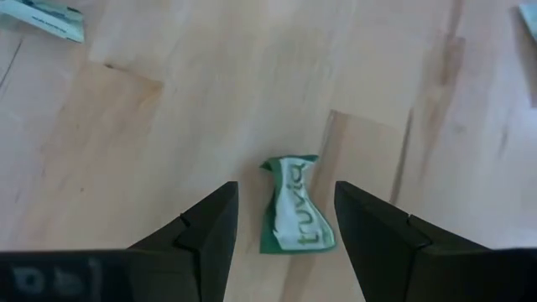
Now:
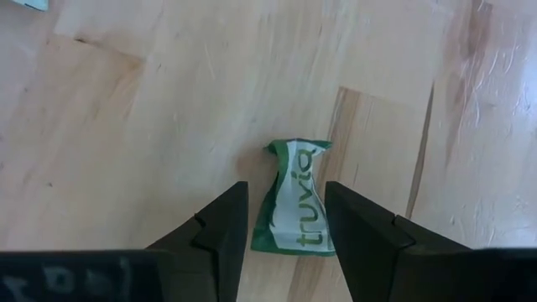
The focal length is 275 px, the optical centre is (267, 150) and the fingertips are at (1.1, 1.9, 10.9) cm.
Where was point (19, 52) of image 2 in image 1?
[59, 76]
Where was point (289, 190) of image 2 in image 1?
[286, 200]
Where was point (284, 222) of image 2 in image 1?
[284, 227]
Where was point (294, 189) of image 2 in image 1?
[290, 198]
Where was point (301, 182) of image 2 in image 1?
[295, 192]
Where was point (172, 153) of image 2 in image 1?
[185, 165]
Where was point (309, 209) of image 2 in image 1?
[304, 214]
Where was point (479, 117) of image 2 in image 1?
[452, 136]
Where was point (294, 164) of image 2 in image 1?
[287, 178]
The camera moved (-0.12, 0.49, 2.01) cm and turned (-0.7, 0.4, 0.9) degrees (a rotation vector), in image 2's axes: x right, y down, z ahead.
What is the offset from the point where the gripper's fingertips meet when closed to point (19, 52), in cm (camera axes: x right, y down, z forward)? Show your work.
Same point in image 1: (59, 76)
Lens distortion: small
With the camera's turn undone = (59, 76) rotated by (0.7, -0.4, -0.9) degrees = (54, 75)
Disparity in x = 54 − 19 = 35 px
Pixels from centre = 54 − 267 = -213 px
Depth = (focal length × move right − pixels from centre × move ahead) / disparity = (275 × (-0.12) − (-213) × 2.01) / 35 = (-33 − (-428.13)) / 35 = 395.13 / 35 = 11.3 cm
Right of the camera = (x − centre x) × depth / focal length = (19 − 267) × 11.3 / 275 = -10.2 cm
Down from the camera = (y − centre y) × depth / focal length = (52 − 150) × 11.3 / 275 = -4.0 cm
Offset = (right, down, depth) − fingertips = (-10.2, -4.0, 11.3) − (1.1, 1.9, 10.9) = (-11.3, -5.9, 0.4) cm
Between the fingers? no
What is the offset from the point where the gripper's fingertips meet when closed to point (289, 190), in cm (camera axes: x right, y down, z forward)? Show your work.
Same point in image 1: (286, 200)
Lens distortion: small
With the camera's turn undone = (286, 200) rotated by (0.7, -0.4, -0.9) degrees = (285, 196)
Disparity in y = 196 − 190 = 6 px, too small to triangulate
Depth by eye ≈ 11.0 cm
Right of the camera = (x − centre x) × depth / focal length = (289 − 267) × 11.0 / 275 = 0.9 cm
Down from the camera = (y − centre y) × depth / focal length = (190 − 150) × 11.0 / 275 = 1.6 cm
Offset = (right, down, depth) − fingertips = (0.9, 1.6, 11.0) − (1.1, 1.9, 10.9) = (-0.2, -0.3, 0.1) cm
Between the fingers? yes
